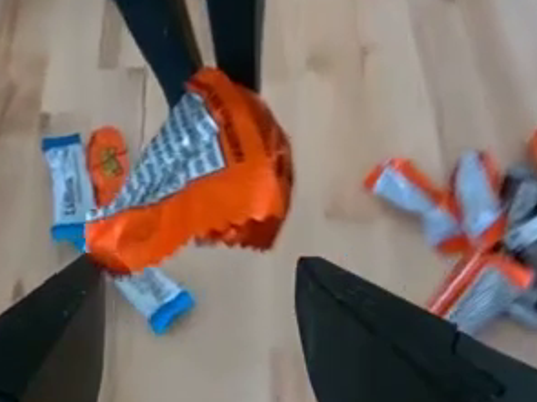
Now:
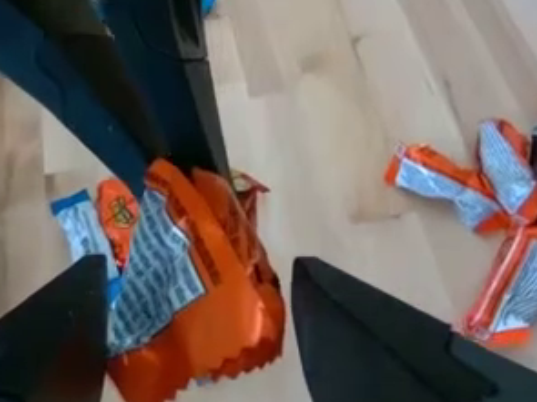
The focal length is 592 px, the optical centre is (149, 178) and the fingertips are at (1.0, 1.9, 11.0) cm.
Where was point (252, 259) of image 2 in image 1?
[278, 150]
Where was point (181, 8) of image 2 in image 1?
out of view
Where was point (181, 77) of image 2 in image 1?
[250, 0]
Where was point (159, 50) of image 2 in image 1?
out of view
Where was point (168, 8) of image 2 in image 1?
out of view
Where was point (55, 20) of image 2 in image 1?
out of view
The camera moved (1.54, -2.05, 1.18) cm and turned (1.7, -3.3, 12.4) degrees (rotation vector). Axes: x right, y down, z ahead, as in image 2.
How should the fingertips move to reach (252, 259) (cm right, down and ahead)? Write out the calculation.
In image 1: (278, 150)
Lens distortion: small
Without the rotation = (278, 150) rotated by (-1.7, 3.3, -12.4) degrees = (306, 136)
Parallax in y = 136 - 259 = -123 px
Pixels from centre = 136 - 178 = -42 px
Depth = (focal length * move down - pixels from centre * move ahead) / parallax = (592 * (-2.05) - (-42) * 1.18) / (-123) = (-1213.6 - (-49.56)) / (-123) = -1164.04 / (-123) = 9.5 cm
Right of the camera = (x - centre x) * depth / focal length = (252 - 149) * 9.5 / 592 = 1.7 cm
Down from the camera = (y - centre y) * depth / focal length = (259 - 178) * 9.5 / 592 = 1.3 cm
From the fingertips = (right, down, depth) - fingertips = (1.7, 1.3, 9.5) - (1.0, 1.9, 11.0) = (0.7, -0.6, -1.5) cm
Between the fingers? maybe
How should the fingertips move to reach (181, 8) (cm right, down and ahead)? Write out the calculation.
In image 1: out of view, so can't triangulate
Depth ≈ 12.7 cm
Right of the camera = (x - centre x) * depth / focal length = (181 - 149) * 12.7 / 592 = 0.7 cm
Down from the camera = (y - centre y) * depth / focal length = (8 - 178) * 12.7 / 592 = -3.6 cm
From the fingertips = (right, down, depth) - fingertips = (0.7, -3.6, 12.7) - (1.0, 1.9, 11.0) = (-0.3, -5.5, 1.7) cm
Between the fingers? no
